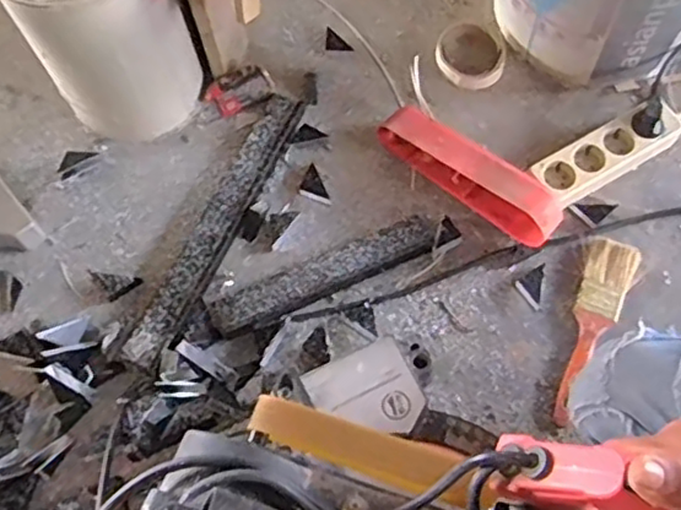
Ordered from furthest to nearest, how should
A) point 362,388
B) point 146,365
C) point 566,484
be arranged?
point 146,365
point 362,388
point 566,484

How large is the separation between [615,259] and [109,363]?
1.849 ft

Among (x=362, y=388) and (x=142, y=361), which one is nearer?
(x=362, y=388)

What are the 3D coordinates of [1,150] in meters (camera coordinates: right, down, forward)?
(-0.417, -0.129, 0.909)

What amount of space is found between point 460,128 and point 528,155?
9.0 centimetres

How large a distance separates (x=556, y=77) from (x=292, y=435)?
0.614 m

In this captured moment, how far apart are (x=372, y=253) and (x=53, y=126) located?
1.430 feet

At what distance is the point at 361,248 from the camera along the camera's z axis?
32.10 inches

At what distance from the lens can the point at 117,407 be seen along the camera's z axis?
76.0cm

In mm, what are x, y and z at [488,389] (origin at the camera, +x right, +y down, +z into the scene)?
(159, 144, 760)

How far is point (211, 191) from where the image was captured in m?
0.865

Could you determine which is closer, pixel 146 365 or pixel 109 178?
pixel 146 365

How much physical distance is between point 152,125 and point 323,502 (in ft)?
1.764

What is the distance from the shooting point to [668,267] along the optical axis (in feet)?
2.616

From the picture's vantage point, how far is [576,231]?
825 millimetres

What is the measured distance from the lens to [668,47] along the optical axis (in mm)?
838

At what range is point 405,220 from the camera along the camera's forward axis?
2.722 ft

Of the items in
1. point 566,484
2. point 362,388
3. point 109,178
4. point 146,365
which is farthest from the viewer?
point 109,178

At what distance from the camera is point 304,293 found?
0.792 metres

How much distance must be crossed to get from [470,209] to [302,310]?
0.751 feet

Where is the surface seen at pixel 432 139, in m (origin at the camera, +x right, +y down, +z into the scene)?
(0.106, -0.134, 0.823)

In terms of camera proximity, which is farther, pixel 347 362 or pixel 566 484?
pixel 347 362

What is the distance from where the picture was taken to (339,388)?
0.688 meters
